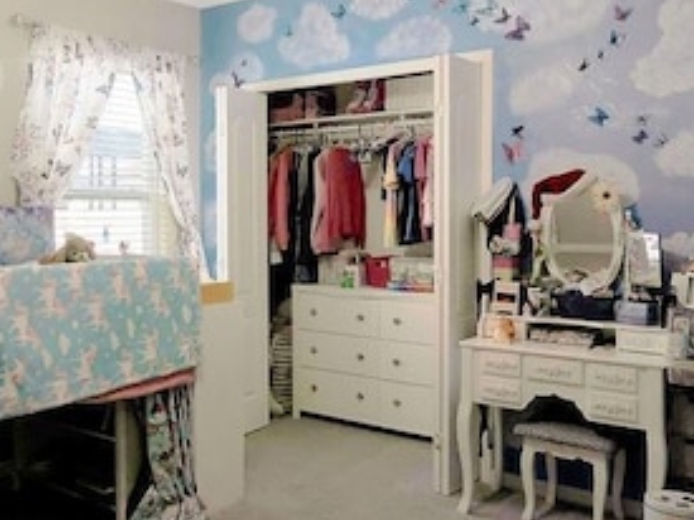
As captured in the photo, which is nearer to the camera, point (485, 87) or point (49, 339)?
point (49, 339)

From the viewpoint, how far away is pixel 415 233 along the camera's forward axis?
4275 millimetres

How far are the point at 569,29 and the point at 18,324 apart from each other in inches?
101

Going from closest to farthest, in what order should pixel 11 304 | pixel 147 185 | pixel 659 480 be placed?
pixel 11 304 → pixel 659 480 → pixel 147 185

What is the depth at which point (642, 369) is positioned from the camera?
2973mm

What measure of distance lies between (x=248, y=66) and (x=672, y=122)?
90.4 inches

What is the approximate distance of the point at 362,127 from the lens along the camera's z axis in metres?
4.64

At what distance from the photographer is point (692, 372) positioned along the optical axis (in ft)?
9.43

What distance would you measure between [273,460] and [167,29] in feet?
8.14

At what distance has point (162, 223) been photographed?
442cm

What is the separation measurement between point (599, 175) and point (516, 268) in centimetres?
53

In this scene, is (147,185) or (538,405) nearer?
(538,405)

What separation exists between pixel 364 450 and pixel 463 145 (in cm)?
168

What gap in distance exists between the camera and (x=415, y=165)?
425 cm

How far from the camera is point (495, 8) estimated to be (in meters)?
3.64

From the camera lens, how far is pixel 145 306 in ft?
9.43

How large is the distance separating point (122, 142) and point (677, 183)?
9.01 feet

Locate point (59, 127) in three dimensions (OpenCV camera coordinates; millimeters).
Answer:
(-1413, -650, 3678)

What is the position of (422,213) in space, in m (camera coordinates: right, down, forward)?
(0.39, -0.26, 4.25)

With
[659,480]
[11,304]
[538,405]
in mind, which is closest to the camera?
[11,304]

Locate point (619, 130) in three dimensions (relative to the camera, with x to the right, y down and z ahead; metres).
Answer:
(1.13, -0.55, 3.38)

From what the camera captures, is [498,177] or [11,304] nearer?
[11,304]
